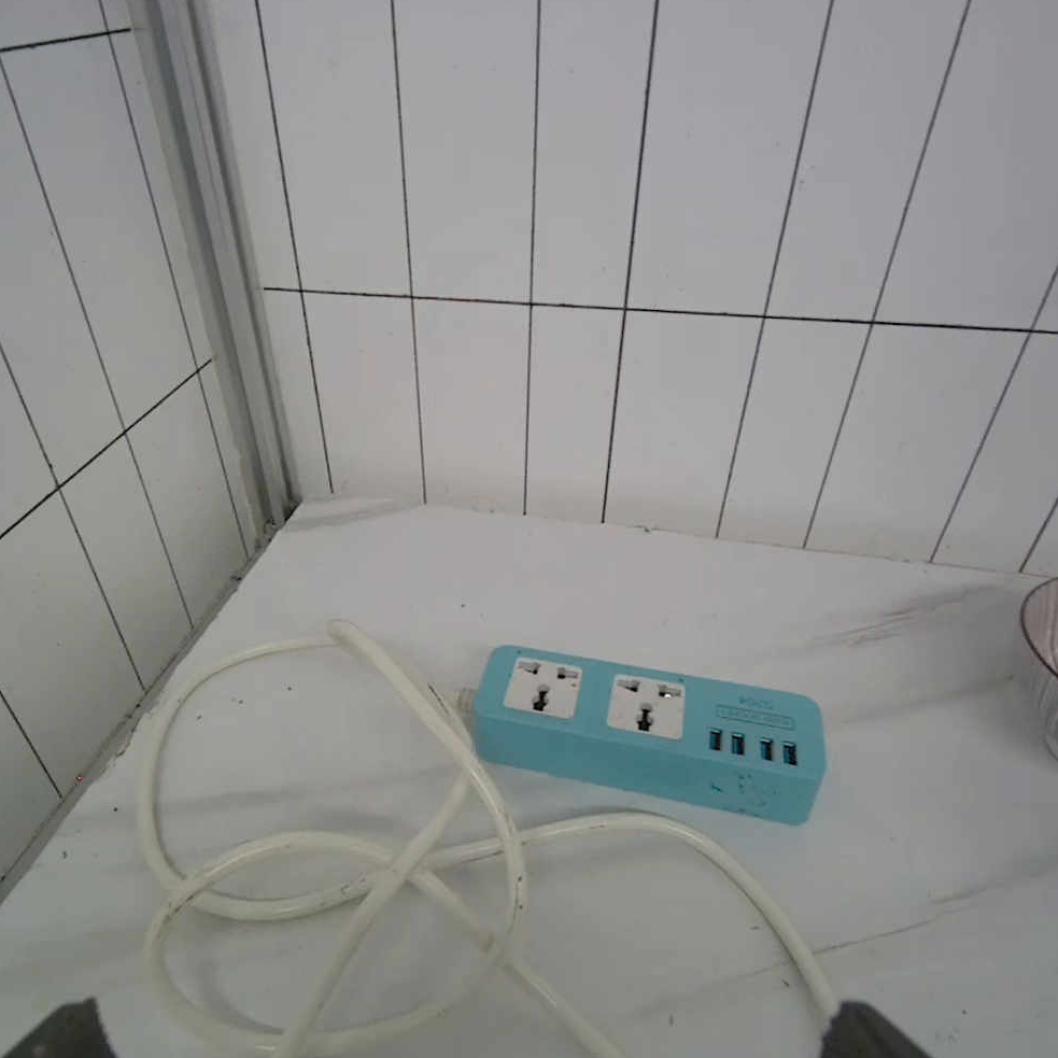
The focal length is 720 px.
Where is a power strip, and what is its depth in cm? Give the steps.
Position in the image: (722, 745)
Edge pixels: (476, 695), (824, 765)
Size in pixels = sqrt((824 - 476)**2 + (765 - 695)**2) = 355 px
Actual size ~ 15.2 cm
Distance from the camera = focal length * actual size / size in pixels = 720 * 15.2 / 355 = 30.8 cm
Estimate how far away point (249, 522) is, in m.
0.550
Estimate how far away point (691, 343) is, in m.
0.422
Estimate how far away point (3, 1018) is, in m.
0.275
